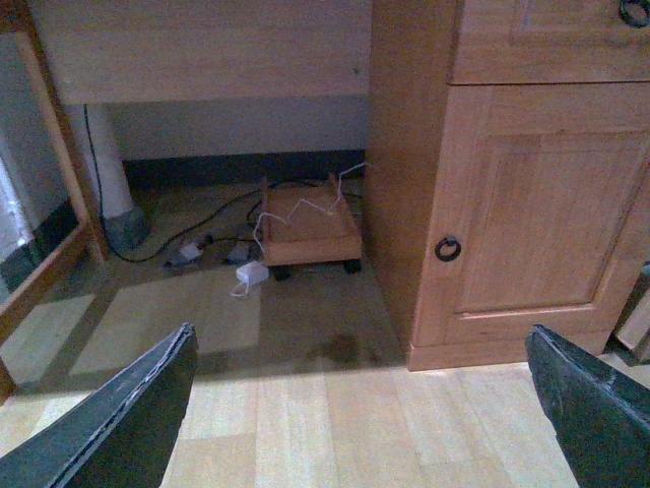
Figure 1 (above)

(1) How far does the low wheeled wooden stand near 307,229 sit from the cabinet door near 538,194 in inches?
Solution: 24.7
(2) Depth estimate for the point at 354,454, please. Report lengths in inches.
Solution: 25.5
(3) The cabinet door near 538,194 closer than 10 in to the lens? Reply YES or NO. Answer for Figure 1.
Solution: NO.
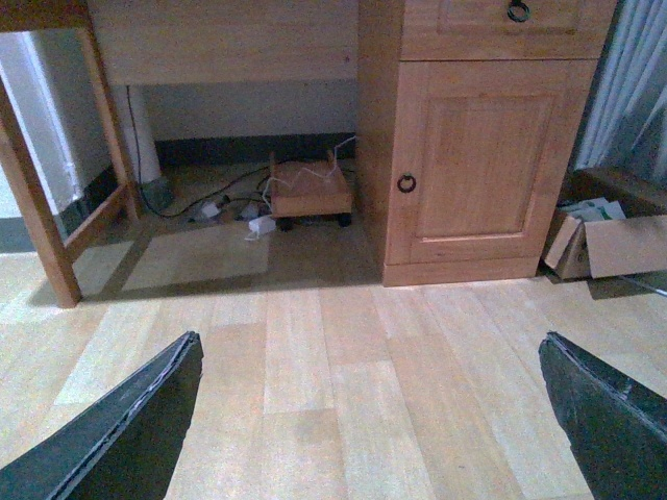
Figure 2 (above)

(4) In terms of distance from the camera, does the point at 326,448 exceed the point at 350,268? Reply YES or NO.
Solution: NO.
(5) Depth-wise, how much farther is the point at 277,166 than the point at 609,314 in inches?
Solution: 26.8
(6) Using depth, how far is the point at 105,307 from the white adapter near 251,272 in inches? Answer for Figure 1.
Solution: 14.2
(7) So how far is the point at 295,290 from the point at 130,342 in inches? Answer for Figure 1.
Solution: 15.4
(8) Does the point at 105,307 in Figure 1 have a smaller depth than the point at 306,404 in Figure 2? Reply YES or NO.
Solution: NO.
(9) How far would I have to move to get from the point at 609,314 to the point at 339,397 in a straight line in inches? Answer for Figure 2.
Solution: 26.2
